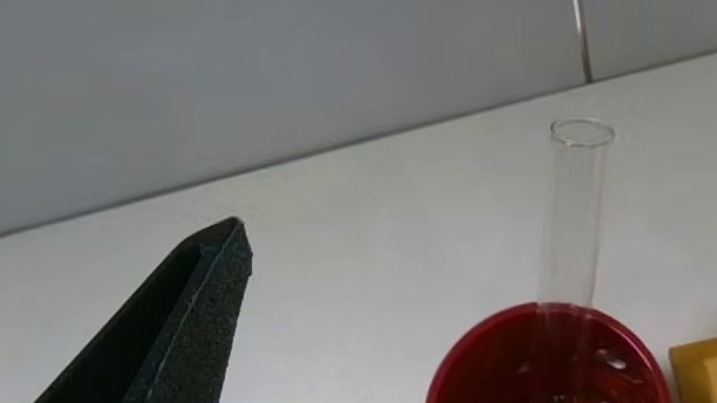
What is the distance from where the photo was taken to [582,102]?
398mm

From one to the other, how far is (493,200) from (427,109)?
0.07m

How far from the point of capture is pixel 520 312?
257 mm

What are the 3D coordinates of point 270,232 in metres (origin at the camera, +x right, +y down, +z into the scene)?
(-0.046, 0.018, 0.432)

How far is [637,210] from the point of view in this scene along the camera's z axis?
35.7 cm

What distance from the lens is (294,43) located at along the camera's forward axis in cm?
37.4

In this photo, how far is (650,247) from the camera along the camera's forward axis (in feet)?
1.13

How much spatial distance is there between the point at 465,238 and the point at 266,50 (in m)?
0.13

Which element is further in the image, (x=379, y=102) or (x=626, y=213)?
(x=379, y=102)

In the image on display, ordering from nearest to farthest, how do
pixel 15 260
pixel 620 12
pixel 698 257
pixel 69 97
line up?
pixel 698 257, pixel 620 12, pixel 69 97, pixel 15 260

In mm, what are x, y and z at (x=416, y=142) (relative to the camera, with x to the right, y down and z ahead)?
(34, -32, 425)

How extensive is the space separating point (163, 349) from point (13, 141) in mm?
376

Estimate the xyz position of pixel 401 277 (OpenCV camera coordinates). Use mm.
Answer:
(23, 39, 388)

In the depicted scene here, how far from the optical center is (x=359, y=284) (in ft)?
1.29

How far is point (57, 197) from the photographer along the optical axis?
1.562 feet

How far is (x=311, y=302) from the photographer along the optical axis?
0.40 m

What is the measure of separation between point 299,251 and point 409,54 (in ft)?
0.40

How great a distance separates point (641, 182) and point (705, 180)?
3.1 centimetres

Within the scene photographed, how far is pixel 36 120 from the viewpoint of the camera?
41.6cm

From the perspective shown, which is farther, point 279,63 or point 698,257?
point 279,63

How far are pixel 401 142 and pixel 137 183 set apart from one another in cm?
15.6

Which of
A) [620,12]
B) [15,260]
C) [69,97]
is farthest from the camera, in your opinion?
[15,260]

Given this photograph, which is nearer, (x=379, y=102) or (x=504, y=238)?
(x=504, y=238)
